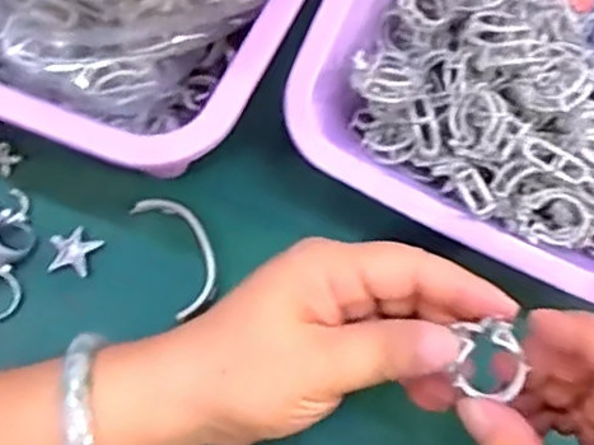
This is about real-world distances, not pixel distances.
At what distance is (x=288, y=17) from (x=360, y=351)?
15.7 centimetres

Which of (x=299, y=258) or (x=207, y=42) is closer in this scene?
(x=299, y=258)

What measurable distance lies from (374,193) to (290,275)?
0.081m

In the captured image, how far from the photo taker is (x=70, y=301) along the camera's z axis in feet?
1.178

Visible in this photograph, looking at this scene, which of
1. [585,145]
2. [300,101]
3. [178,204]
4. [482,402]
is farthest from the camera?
[178,204]

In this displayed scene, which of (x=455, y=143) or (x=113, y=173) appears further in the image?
(x=113, y=173)

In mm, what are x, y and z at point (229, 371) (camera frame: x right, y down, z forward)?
(-24, 52, 265)

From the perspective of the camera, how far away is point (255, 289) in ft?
0.908

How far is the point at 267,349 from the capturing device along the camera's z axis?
10.49 inches

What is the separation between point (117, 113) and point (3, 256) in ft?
0.287

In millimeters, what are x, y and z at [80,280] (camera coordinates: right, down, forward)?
(-103, 28, 363)

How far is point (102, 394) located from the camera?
0.885 feet

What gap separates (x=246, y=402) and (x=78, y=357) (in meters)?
0.066

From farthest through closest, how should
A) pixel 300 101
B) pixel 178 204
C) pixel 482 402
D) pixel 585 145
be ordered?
pixel 178 204, pixel 300 101, pixel 585 145, pixel 482 402

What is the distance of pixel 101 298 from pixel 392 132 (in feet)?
0.524

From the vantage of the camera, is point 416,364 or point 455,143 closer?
point 416,364

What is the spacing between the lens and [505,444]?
25.2 centimetres

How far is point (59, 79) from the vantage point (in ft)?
1.106

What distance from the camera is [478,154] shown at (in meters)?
0.331

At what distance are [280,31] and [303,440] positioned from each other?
182 millimetres

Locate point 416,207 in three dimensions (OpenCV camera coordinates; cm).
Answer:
(5.4, -0.7, 34.0)

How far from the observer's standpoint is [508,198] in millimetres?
324

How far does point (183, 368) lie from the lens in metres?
0.271
